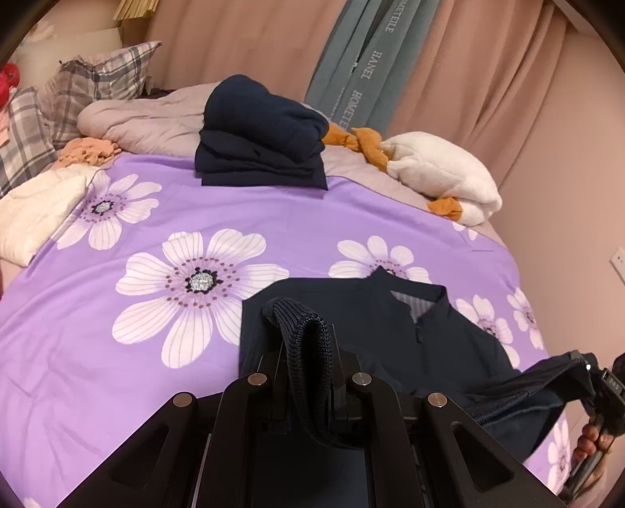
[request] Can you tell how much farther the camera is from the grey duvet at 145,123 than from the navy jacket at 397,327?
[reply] Around 146 millimetres.
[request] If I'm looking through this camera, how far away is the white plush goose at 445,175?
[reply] Around 663 millimetres.
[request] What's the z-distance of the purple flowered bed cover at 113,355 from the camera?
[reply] Around 192 millimetres.
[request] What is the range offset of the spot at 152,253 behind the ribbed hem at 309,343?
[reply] Around 219 millimetres.
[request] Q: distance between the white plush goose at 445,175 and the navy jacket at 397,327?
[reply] Around 553 millimetres.
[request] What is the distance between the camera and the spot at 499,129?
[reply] Around 974 millimetres.
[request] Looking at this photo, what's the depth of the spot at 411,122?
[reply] Around 1096 millimetres.
